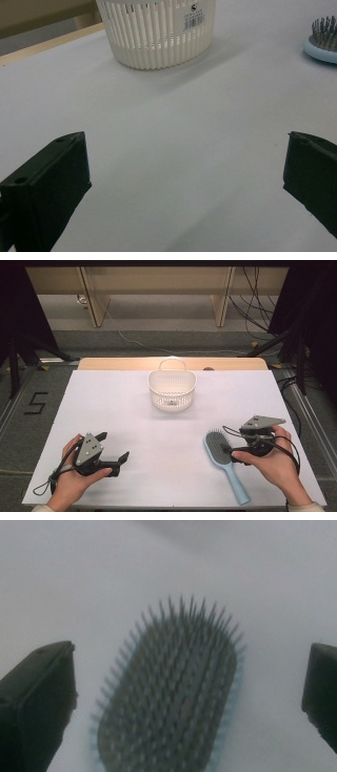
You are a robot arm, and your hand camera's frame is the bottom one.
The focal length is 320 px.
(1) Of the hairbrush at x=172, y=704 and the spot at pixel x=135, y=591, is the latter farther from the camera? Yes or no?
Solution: Yes
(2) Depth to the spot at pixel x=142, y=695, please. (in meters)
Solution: Roughly 0.199 meters
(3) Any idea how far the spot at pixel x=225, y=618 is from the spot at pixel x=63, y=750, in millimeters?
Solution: Roughly 137 millimeters
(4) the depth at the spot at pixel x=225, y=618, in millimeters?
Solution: Roughly 226 millimeters
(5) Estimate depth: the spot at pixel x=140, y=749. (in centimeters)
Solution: Roughly 18.4 centimeters
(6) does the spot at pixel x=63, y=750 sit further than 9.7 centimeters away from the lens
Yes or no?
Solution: Yes
